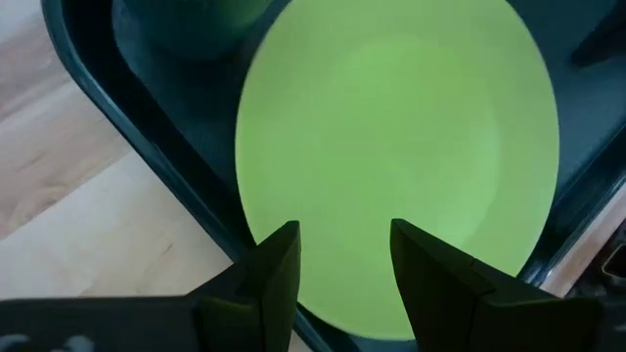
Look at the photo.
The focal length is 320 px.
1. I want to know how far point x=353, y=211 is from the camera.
That's 21.5 centimetres.
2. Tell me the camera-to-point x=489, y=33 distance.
That's 22.6 centimetres.
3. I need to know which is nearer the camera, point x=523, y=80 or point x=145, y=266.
Closer: point x=145, y=266
